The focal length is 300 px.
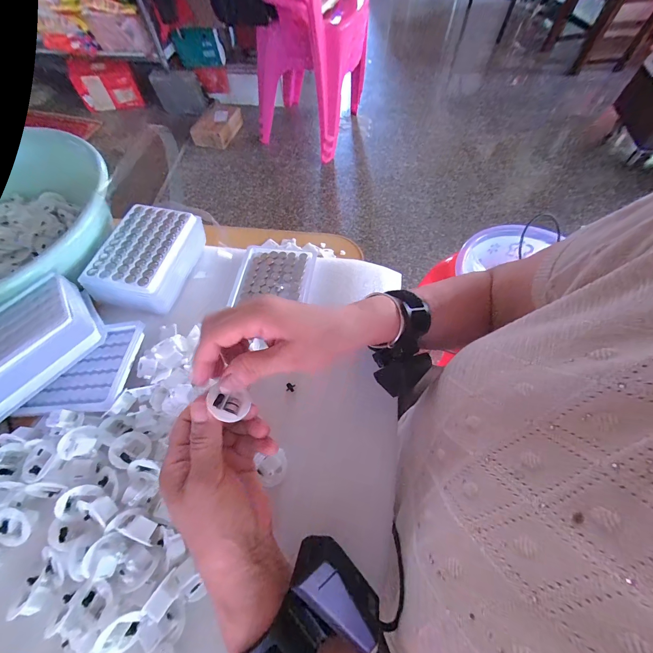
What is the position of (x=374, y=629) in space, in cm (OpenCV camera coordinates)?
(3.1, 19.8, 19.6)

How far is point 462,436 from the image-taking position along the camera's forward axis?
0.220 metres

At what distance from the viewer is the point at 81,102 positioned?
1.885 m

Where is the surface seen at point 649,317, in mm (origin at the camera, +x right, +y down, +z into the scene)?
(170, -5, 157)

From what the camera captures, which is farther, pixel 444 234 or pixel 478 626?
pixel 444 234

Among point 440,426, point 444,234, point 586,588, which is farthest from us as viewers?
point 444,234

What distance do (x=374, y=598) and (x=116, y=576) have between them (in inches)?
7.84

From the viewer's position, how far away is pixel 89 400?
0.290m

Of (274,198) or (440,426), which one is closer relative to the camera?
(440,426)

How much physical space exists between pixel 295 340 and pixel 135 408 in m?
0.208

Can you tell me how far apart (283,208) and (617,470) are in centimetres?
154.7

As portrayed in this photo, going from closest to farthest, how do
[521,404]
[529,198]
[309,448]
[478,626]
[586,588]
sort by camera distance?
[586,588] < [478,626] < [521,404] < [309,448] < [529,198]

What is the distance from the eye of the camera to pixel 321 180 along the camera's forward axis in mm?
1603

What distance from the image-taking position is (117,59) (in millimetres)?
1704

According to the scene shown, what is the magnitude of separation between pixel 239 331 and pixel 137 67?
237.1 centimetres

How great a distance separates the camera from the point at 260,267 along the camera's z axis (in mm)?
388

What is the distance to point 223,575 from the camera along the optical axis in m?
0.193

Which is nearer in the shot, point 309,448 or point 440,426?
point 440,426

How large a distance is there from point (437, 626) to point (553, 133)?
276.2cm

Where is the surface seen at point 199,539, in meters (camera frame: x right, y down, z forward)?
(-0.083, 0.140, 0.196)

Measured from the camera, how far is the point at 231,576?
0.633 feet

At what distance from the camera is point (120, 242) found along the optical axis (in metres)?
0.360

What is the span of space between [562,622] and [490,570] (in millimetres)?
33
